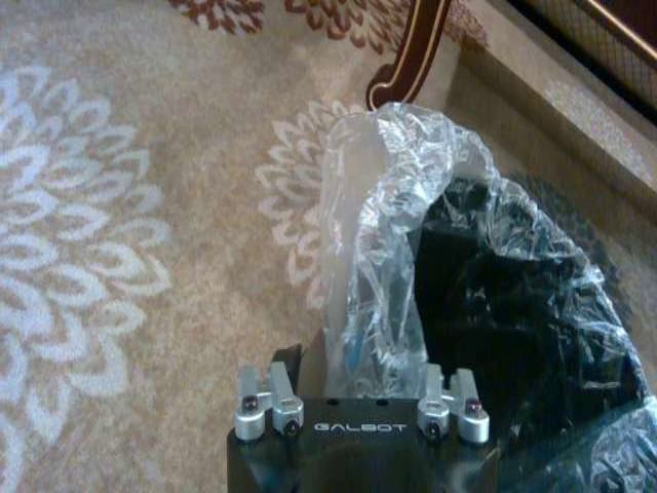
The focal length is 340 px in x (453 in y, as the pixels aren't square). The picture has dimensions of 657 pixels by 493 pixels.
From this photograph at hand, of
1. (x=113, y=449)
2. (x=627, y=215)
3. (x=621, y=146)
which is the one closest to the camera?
(x=113, y=449)

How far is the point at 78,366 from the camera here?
1.098 feet

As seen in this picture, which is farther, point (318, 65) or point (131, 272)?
point (318, 65)

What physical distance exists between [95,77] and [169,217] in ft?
0.717

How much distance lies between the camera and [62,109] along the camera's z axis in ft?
1.485

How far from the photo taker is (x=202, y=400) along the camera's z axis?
1.193ft

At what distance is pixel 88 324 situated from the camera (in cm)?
35.4

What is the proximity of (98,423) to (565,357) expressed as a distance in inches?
16.44

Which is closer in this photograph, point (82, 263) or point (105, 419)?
point (105, 419)

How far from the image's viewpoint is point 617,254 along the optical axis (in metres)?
0.857

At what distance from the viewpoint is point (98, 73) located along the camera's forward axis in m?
0.501

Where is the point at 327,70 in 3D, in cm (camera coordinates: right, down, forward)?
(-1.1, -28.9, 72.3)

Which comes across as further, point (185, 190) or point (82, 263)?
point (185, 190)

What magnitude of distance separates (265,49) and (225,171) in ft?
0.878

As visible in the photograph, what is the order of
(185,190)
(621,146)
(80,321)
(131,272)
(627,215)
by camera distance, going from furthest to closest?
1. (621,146)
2. (627,215)
3. (185,190)
4. (131,272)
5. (80,321)

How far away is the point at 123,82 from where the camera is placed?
1.679 feet

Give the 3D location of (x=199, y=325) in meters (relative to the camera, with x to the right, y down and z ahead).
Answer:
(-0.161, 0.070, 0.398)

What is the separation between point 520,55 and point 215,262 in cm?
128.9

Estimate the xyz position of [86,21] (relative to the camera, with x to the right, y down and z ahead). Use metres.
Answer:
(-0.402, -0.276, 0.539)

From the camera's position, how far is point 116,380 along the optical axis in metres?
0.342

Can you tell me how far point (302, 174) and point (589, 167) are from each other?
38.49 inches

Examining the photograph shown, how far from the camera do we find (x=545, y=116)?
107.5 centimetres

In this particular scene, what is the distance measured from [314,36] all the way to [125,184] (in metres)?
0.499
